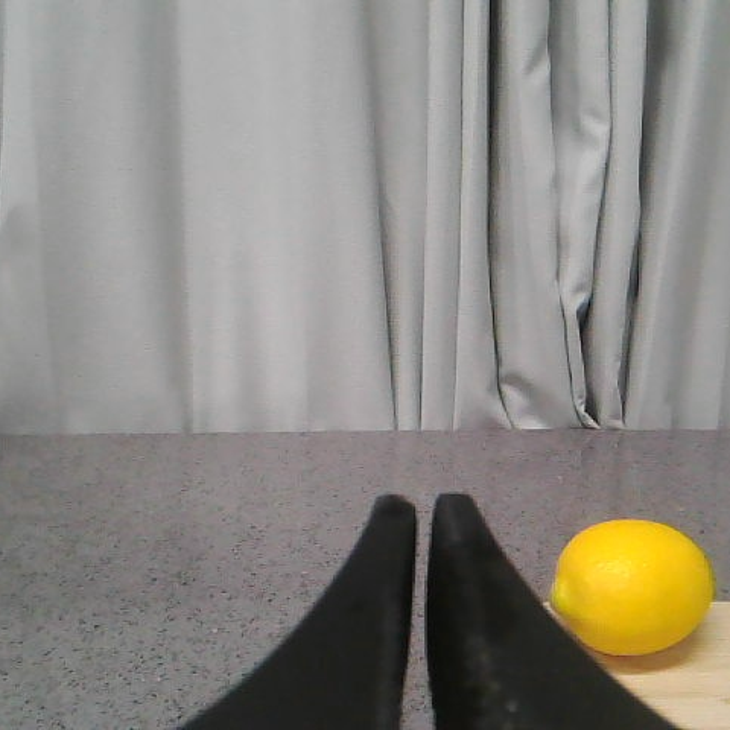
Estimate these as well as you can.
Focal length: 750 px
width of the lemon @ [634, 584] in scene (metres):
0.077
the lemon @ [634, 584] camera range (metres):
0.368
